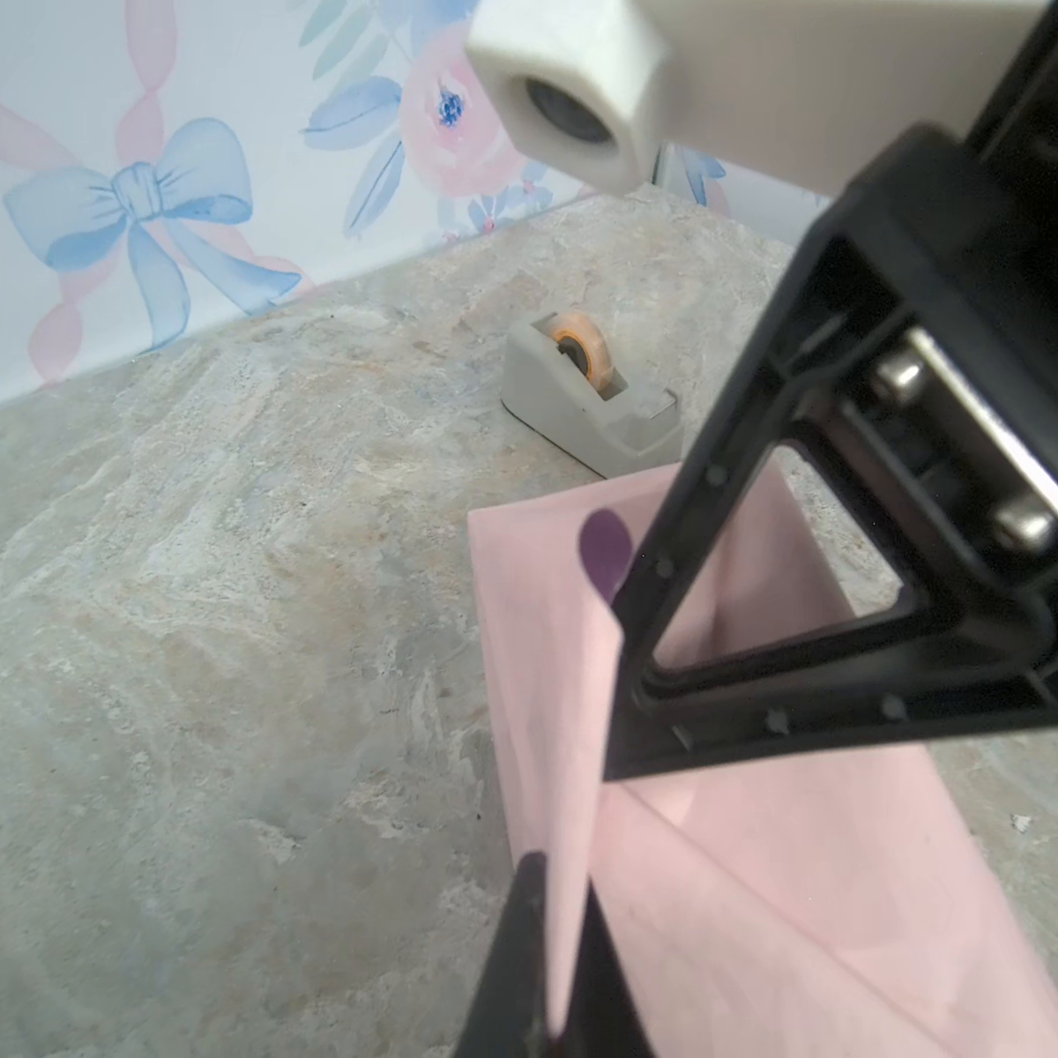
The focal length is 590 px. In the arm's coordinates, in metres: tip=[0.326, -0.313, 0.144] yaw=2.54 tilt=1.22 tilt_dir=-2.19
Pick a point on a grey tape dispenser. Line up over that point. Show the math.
Grey tape dispenser: at (587, 383)
Going straight down, the gripper lands at: (543, 1001)
Offset right in the picture ≈ 0.021 m
Offset up in the picture ≈ 0.265 m
Picture right, in the arm's axes = (cos(yaw), sin(yaw)) = (cos(2.54), sin(2.54)) = (-0.824, 0.566)
Picture up, in the arm's axes = (-sin(yaw), cos(yaw)) = (-0.566, -0.824)
Move = offset right × picture right + offset up × picture up = 0.021 × (-0.824, 0.566) + 0.265 × (-0.566, -0.824) = (-0.167, -0.206) m
New position = tip + move = (0.326, -0.313) + (-0.167, -0.206) = (0.159, -0.519) m
Distance to move = √((-0.167)² + (-0.206)²) = 0.265 m
Already lined up (within 0.02 m)? 0.265 ≥ 0.02, so no
